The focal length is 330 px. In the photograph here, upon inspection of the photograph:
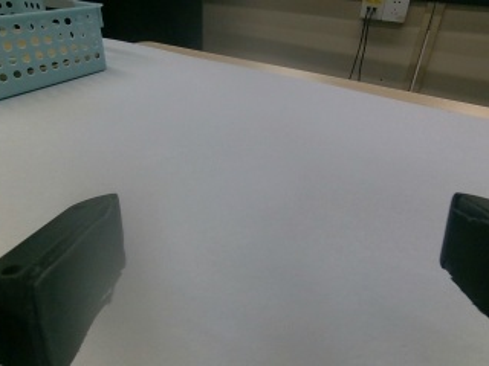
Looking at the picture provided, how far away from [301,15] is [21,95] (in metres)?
1.296

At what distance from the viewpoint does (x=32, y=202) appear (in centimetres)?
23.1

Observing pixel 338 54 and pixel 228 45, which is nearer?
pixel 338 54

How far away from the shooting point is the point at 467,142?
0.980ft

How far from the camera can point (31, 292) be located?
2.18 inches

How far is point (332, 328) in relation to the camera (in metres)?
0.154

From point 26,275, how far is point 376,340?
14.5 centimetres

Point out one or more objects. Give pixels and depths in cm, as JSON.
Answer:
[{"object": "basket", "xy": [11, 52], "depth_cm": 36.3}]

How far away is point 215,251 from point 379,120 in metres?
0.232

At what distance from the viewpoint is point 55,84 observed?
42.0 centimetres

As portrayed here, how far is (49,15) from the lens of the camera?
382 mm

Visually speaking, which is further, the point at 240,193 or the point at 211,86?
the point at 211,86

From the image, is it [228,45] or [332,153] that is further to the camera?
[228,45]

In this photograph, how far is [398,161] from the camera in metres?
0.273

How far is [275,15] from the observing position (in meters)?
1.465

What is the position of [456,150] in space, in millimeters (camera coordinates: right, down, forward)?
(188, -29, 289)

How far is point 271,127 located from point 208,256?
0.171m

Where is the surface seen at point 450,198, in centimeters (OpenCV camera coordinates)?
(14.6, 1.1, 23.2)
